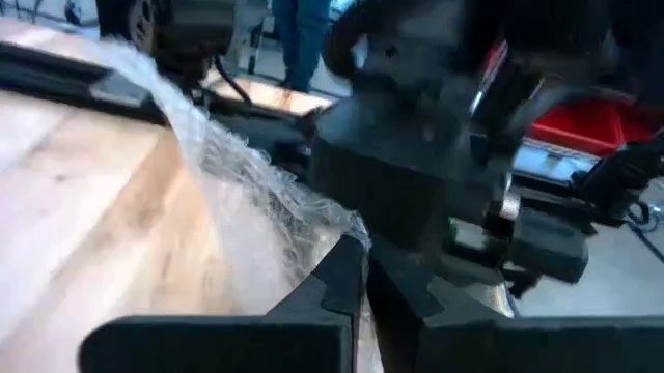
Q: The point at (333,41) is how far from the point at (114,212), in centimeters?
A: Roughly 23.7 cm
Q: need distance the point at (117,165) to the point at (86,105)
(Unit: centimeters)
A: Roughly 11.3 cm
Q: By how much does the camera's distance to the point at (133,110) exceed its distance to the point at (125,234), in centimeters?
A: Roughly 11.1 cm
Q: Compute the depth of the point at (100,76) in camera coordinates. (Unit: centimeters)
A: Roughly 41.2 cm
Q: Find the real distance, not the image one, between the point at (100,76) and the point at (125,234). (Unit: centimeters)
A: Roughly 26.1 cm
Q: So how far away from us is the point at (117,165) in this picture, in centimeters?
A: Roughly 31.9 cm
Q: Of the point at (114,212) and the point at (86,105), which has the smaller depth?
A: The point at (114,212)
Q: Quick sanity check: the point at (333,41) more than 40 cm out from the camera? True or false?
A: False
